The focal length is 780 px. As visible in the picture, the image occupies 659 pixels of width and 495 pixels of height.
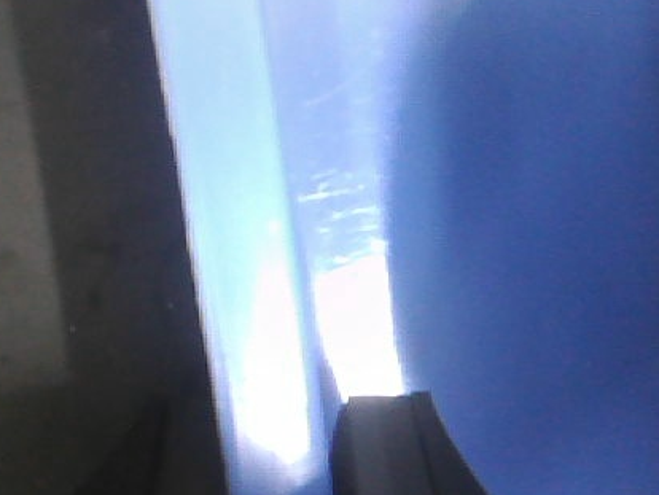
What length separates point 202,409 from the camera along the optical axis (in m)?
0.100

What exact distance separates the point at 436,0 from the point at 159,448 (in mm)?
97

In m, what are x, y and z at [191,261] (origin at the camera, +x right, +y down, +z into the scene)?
(-0.023, 0.002, 0.131)

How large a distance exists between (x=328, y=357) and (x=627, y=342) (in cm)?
5.9

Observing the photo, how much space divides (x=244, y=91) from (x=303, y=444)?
0.044 metres

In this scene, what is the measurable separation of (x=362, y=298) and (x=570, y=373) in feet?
0.141

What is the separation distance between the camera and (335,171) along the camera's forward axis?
14.5 cm

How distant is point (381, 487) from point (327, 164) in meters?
0.072

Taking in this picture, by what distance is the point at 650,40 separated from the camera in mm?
157

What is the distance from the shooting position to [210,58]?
0.094 metres

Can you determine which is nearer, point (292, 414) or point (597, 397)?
point (292, 414)

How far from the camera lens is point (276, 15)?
0.143 metres

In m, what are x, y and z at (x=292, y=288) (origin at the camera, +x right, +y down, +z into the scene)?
(-0.005, 0.005, 0.097)

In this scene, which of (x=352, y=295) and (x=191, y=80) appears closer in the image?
(x=191, y=80)

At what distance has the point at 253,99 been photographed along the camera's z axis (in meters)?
0.096

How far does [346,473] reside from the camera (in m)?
0.092

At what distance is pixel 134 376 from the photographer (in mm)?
132

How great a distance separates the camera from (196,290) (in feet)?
0.431

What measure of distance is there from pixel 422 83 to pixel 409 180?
0.059 feet

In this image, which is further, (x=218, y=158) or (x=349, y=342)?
(x=349, y=342)

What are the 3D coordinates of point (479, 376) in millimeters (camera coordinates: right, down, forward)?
(28, 24, 148)
